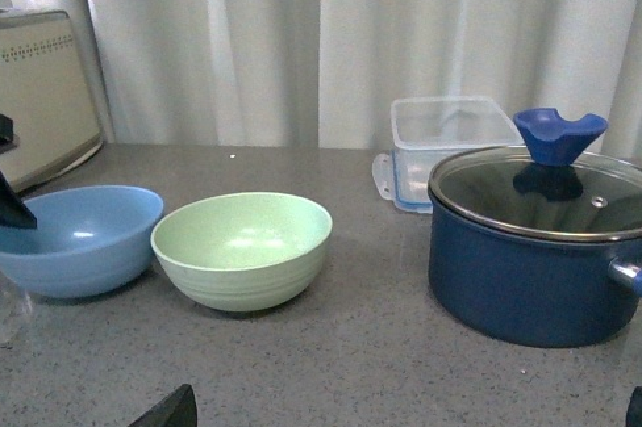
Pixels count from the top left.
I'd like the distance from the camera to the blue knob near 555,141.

Depth: 336 mm.

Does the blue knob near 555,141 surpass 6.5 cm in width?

Nope.

